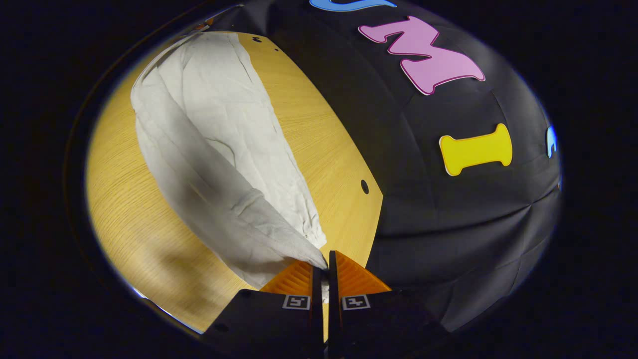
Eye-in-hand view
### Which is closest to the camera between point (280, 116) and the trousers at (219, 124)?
trousers at (219, 124)

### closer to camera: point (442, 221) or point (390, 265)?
point (442, 221)

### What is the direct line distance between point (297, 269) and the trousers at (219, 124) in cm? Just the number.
24.5

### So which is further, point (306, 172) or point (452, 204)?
point (452, 204)

